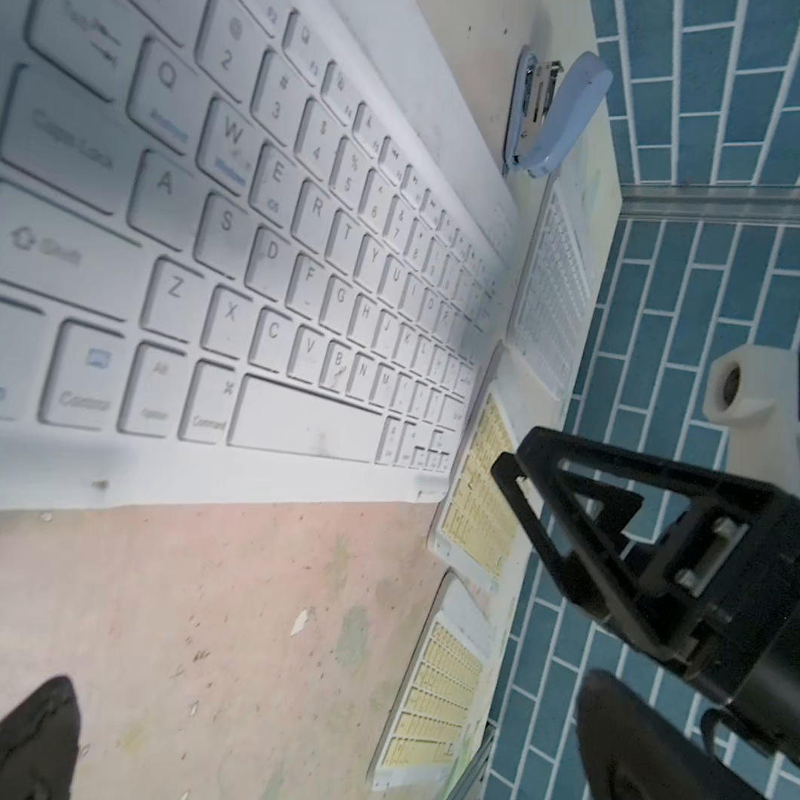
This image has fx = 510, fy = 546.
The alignment correction needed for the pale blue stapler in the gripper's frame is 0.124 metres to the right and 0.088 metres up.
The camera sees the pale blue stapler at a depth of 0.275 metres.
